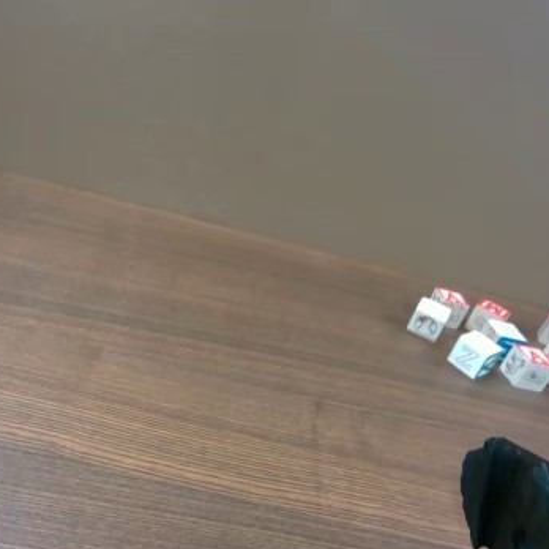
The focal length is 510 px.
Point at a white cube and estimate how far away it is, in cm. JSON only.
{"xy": [474, 355], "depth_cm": 46.4}
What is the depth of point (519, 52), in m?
0.512
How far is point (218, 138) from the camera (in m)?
0.578
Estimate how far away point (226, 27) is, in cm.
52.1
